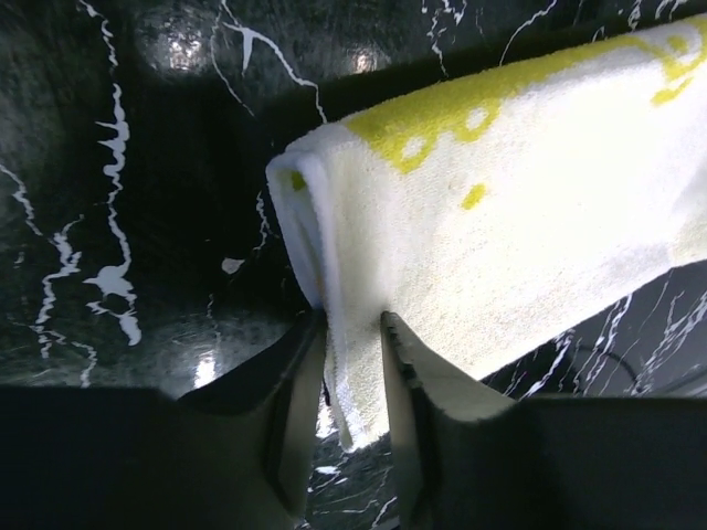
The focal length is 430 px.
- What's the camera depth reading for the point at <308, 106>?
(a) 11.3 cm (b) 24.4 cm (c) 5.3 cm
- (a)
- Is the point at <502, 82> located more distant from the camera compared to the point at <520, 197>?
(a) No (b) Yes
- (a)
- In this picture, how far from the camera is the point at <414, 387>?
(a) 8.3 cm (b) 2.3 cm (c) 4.4 cm
- (a)
